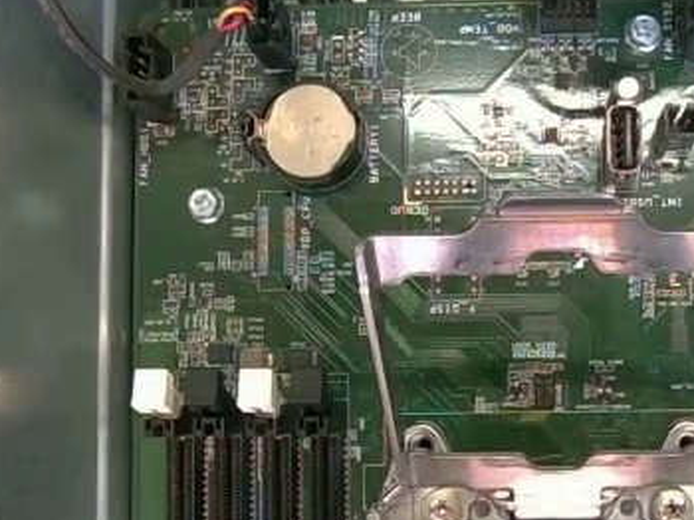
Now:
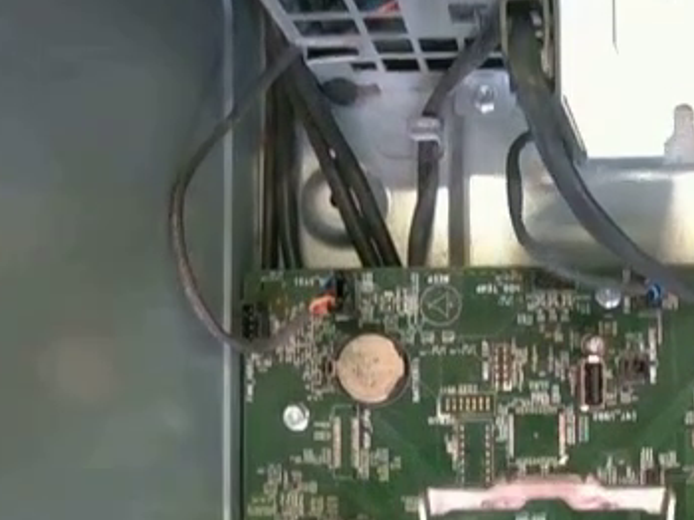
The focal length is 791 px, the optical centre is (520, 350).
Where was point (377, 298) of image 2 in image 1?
[322, 43]
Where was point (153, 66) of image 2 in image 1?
out of view
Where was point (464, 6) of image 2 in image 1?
out of view
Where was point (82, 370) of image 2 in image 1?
out of view
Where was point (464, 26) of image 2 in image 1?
out of view
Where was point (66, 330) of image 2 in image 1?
out of view
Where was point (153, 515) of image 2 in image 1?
out of view
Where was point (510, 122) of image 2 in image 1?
out of view
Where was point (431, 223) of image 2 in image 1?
out of view
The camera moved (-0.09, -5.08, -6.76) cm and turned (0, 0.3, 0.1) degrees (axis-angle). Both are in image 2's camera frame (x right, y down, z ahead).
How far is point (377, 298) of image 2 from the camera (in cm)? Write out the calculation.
Match in image 1: (322, 43)
Lens distortion: small
Corrected for the turn = (322, 43) rotated by (0, -0.3, -0.1) degrees = (317, 43)
Disparity in y = 43 − 298 = -255 px
Pixels from centre = 43 − 350 = -307 px
Depth = (focal length × move down − pixels from centre × move ahead) ÷ disparity = (791 × (-5.08) − (-307) × (-6.76)) ÷ (-255) = (-4018.28 − 2075.32) ÷ (-255) = -6093.6 ÷ (-255) = 23.9 cm
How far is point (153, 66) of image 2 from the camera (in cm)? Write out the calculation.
Match in image 1: out of view, so can't triangulate
Depth by eye ≈ 19.0 cm
